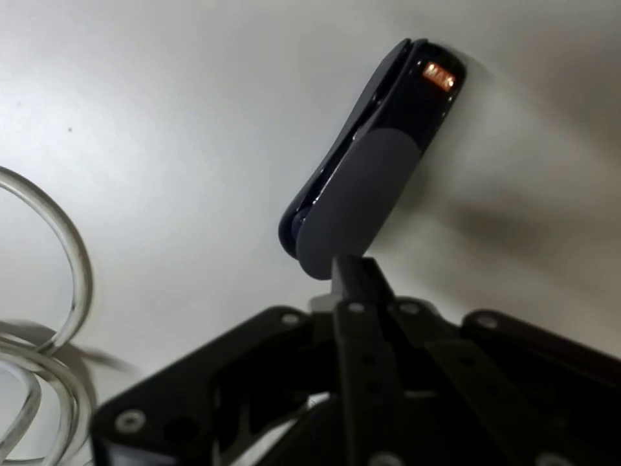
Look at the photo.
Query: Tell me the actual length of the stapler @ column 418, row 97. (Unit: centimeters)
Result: 12.3cm
